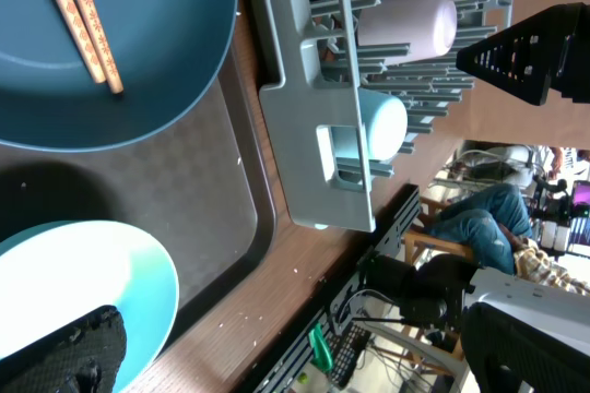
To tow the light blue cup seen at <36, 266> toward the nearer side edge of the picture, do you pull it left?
Yes
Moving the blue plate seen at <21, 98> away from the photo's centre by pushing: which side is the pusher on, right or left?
Right
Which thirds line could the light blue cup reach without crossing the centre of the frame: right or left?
Left
